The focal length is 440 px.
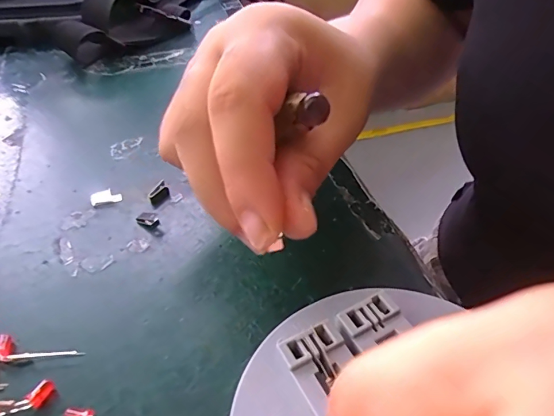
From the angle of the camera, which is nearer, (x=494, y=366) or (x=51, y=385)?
(x=494, y=366)

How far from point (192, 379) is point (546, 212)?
16.8 centimetres

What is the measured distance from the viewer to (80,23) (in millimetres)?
324

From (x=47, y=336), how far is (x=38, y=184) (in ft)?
0.336

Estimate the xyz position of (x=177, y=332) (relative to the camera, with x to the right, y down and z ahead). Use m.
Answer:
(-0.039, 0.049, 0.173)

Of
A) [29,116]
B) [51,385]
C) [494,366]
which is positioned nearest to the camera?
[494,366]

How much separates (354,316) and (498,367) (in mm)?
81

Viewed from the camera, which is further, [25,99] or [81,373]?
[25,99]

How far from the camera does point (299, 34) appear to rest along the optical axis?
0.149 m

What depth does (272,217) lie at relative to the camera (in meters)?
0.128

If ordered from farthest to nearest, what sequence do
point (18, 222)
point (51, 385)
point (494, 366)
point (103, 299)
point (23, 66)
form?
1. point (23, 66)
2. point (18, 222)
3. point (103, 299)
4. point (51, 385)
5. point (494, 366)

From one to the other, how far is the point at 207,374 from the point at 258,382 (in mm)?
25

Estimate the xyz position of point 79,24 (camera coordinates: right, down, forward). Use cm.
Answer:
(-14.7, -13.6, 32.3)

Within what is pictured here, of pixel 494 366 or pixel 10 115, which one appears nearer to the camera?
pixel 494 366

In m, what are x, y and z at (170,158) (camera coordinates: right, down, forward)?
(-0.045, -0.021, 0.184)

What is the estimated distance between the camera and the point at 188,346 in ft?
0.551

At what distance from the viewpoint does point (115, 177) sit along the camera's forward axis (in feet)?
0.786

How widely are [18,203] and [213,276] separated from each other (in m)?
0.118

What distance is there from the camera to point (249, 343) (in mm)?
169

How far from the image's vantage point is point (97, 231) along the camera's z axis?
0.211 meters

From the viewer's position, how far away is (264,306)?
7.09 inches

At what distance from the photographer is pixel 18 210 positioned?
0.224m

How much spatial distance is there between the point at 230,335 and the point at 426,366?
0.344 feet
